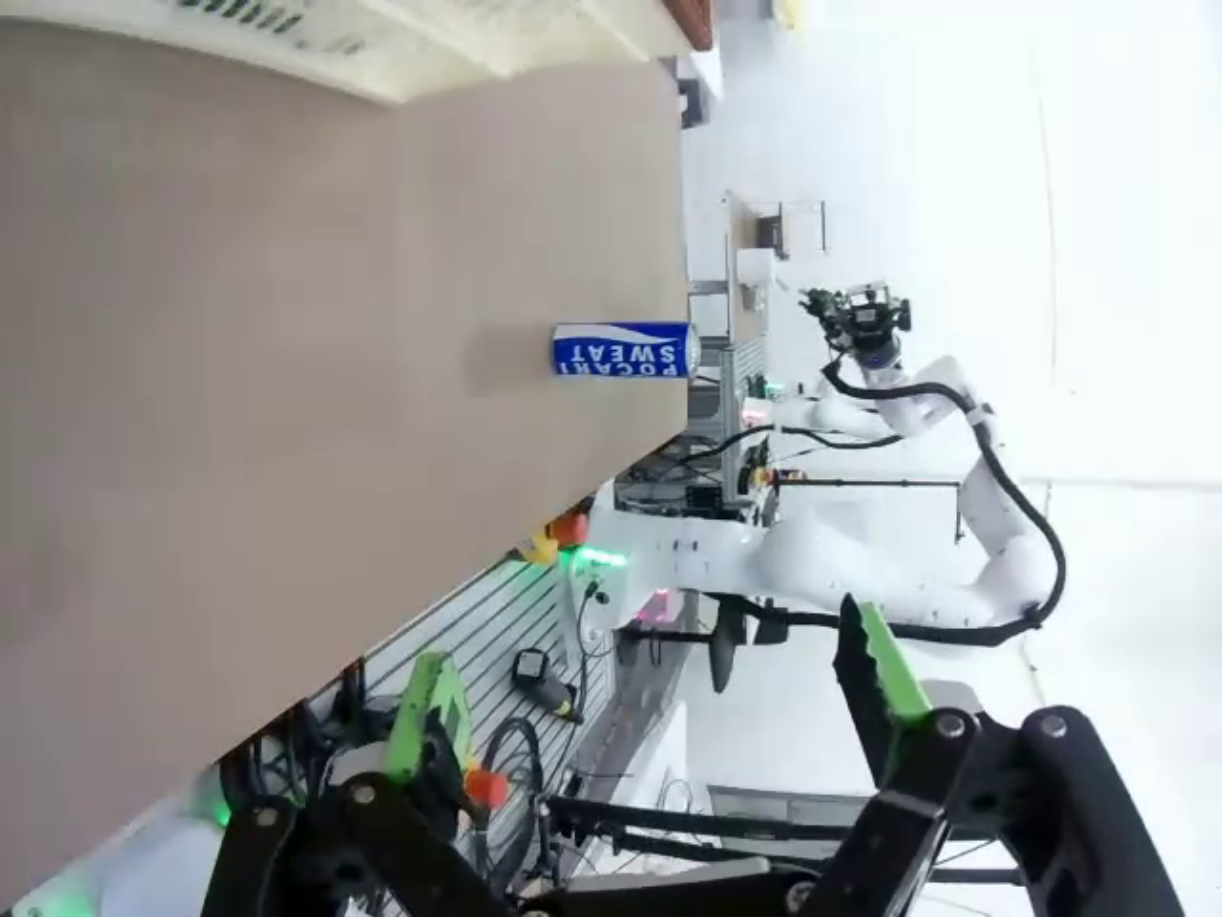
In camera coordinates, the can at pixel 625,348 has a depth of 24.2 inches.
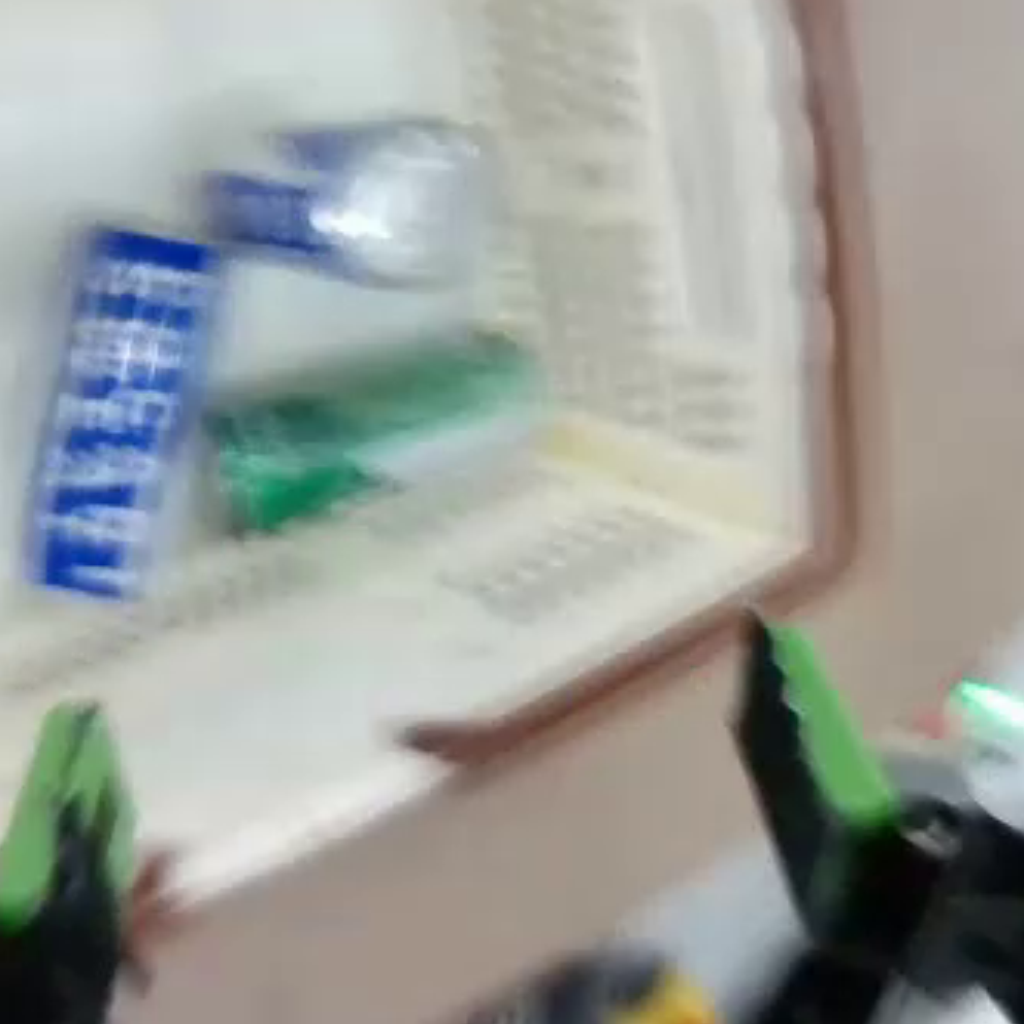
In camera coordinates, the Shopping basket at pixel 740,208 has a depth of 12.6 inches.
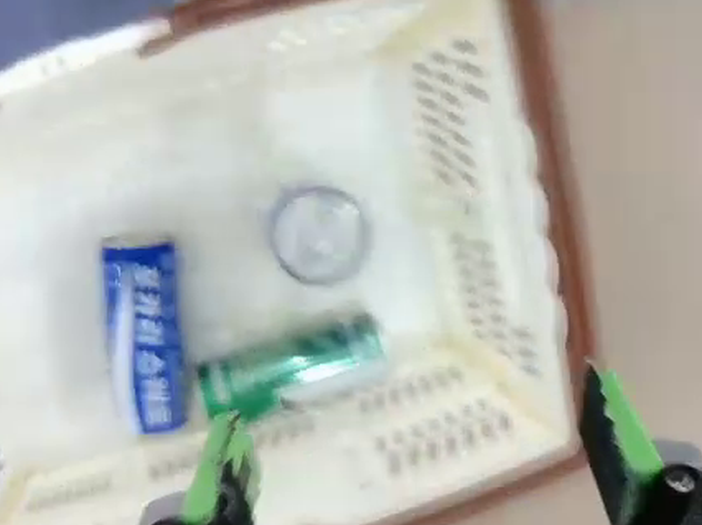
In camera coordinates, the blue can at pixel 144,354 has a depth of 14.4 inches.
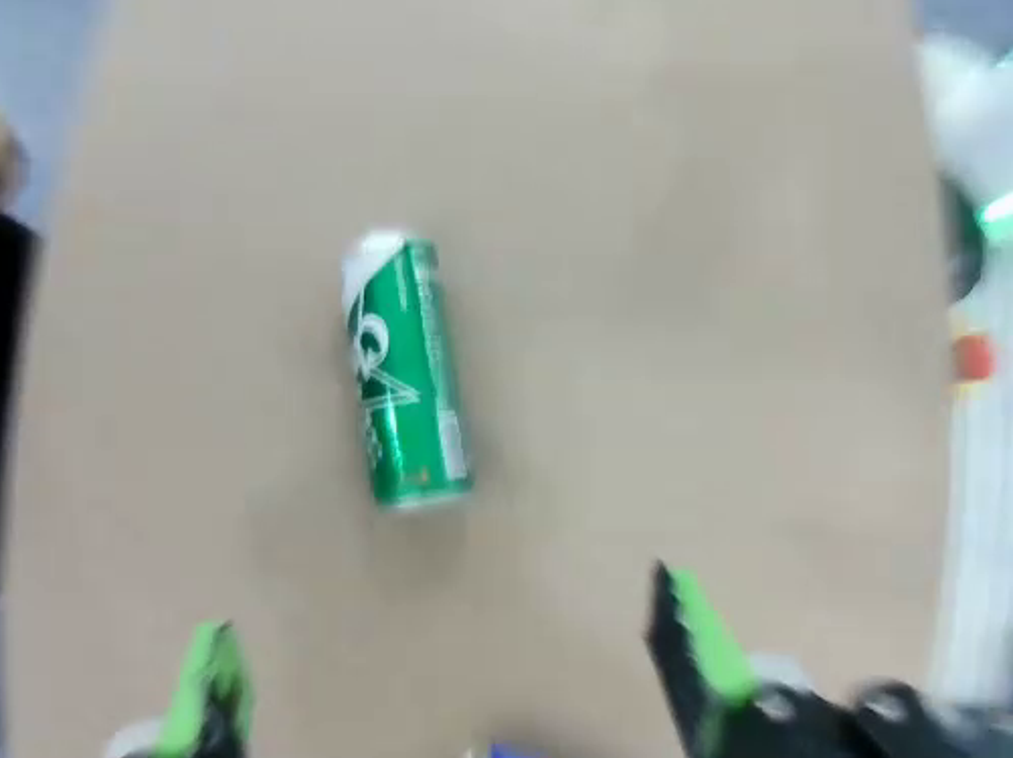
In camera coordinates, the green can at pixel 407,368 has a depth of 13.6 inches.
